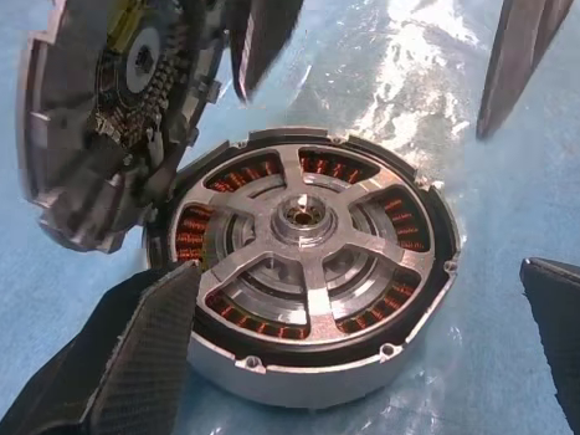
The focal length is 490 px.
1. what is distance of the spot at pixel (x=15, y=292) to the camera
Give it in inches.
6.5 inches.
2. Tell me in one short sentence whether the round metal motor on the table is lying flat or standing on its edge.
The motor is lying flat.
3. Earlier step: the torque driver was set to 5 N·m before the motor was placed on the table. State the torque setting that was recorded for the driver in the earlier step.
5 N·m
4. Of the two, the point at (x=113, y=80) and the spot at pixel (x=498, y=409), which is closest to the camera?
Looks like the point at (x=113, y=80).
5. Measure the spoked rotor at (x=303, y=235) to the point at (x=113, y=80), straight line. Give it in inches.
~2.5 inches
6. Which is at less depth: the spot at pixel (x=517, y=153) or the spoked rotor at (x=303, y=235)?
It looks like the spoked rotor at (x=303, y=235) is nearer.
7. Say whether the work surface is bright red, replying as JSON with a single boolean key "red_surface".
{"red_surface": false}
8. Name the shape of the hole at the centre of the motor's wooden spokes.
The spokes are metal, not wooden; the hole is round.
